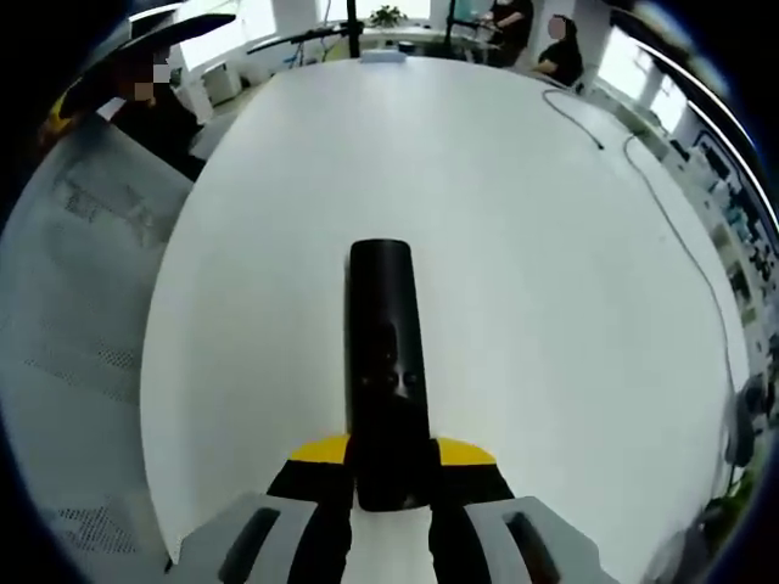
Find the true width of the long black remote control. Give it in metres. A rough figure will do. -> 0.04 m
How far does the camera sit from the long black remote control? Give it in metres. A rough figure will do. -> 0.11 m
